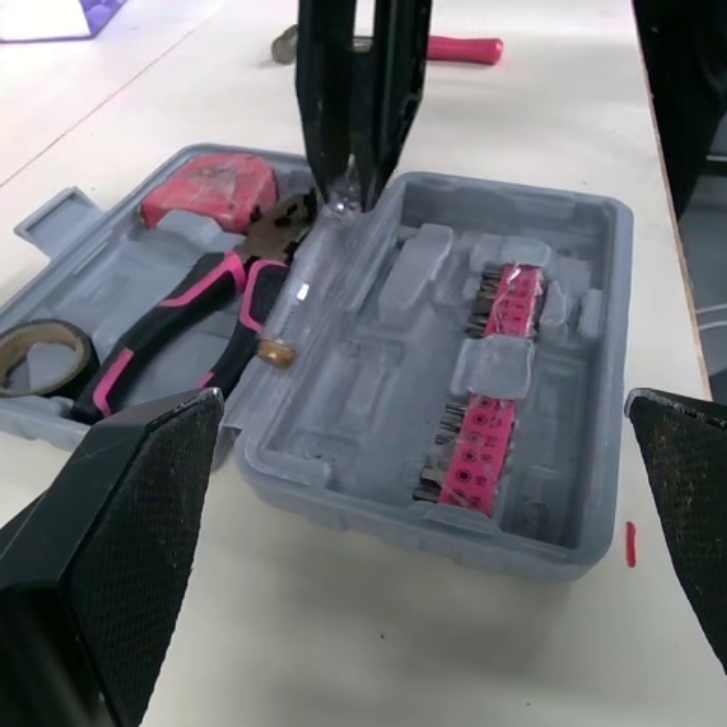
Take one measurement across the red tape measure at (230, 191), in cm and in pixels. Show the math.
Actual size ≈ 6.3 cm
Edges: (156, 187), (277, 195)
Apparent size = √((277 − 156)² + (195 − 187)²) = 121 px
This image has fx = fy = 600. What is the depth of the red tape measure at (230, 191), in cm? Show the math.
Depth = focal length × actual size ÷ apparent size = 600 × 6.3 ÷ 121 = 31.2 cm
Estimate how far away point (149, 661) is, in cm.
7.1
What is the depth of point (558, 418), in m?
0.21
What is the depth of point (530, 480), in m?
0.20
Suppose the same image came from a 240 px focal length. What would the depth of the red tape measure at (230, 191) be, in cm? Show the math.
Depth = focal length × actual size ÷ apparent size = 240 × 6.3 ÷ 121 = 12.5 cm
